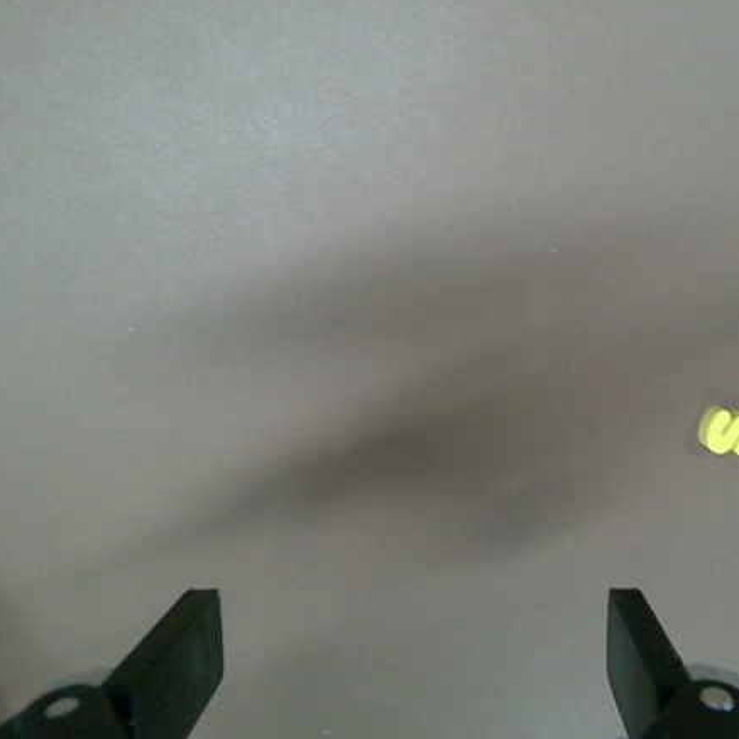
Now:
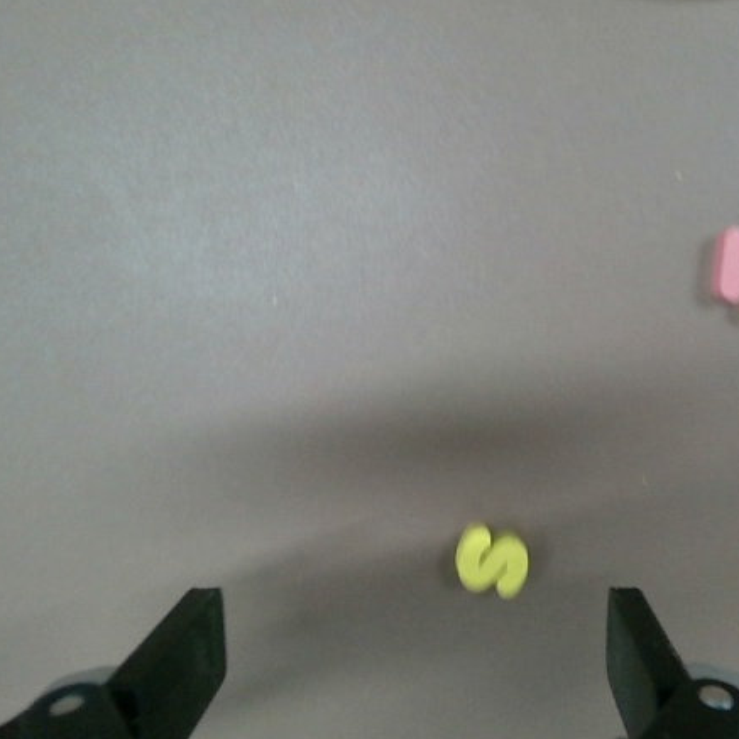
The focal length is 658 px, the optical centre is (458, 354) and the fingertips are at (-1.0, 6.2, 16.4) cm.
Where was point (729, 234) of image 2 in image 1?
out of view
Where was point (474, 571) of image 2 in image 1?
[719, 438]
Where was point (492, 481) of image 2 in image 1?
[725, 370]
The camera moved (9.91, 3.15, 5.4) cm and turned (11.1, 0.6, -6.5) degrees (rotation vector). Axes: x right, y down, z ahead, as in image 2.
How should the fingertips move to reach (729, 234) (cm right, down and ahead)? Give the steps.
Same point in image 1: out of view, so can't triangulate
Estimated depth ≈ 23.2 cm
Right of the camera = (x − centre x) × depth ÷ focal length = (729 − 458) × 23.2 ÷ 658 = 9.6 cm
Down from the camera = (y − centre y) × depth ÷ focal length = (234 − 354) × 23.2 ÷ 658 = -4.2 cm
From the fingertips = (right, down, depth) − fingertips = (9.6, -4.2, 23.2) − (-1.0, 6.2, 16.4) = (10.6, -10.4, 6.8) cm
If I closed now, would that point be between the fingertips? no
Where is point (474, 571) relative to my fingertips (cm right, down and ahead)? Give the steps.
Same point in image 1: (719, 438)
Lens distortion: small
Corrected for the turn = (719, 438) rotated by (-11.1, -0.6, 6.5) degrees = (705, 602)
Shift in x = 705 − 474 = 231 px
Pixels from centre = 705 − 458 = 247 px
Depth = (focal length × move right − pixels from centre × move ahead) ÷ shift = (658 × 9.91 − 247 × 5.4) ÷ 231 = (6520.78 − 1333.8) ÷ 231 = 5186.98 ÷ 231 = 22.5 cm
Right of the camera = (x − centre x) × depth ÷ focal length = (474 − 458) × 22.5 ÷ 658 = 0.5 cm
Down from the camera = (y − centre y) × depth ÷ focal length = (571 − 354) × 22.5 ÷ 658 = 7.4 cm
From the fingertips = (right, down, depth) − fingertips = (0.5, 7.4, 22.5) − (-1.0, 6.2, 16.4) = (1.5, 1.2, 6.1) cm
If I closed now, would that point be between the fingertips? no
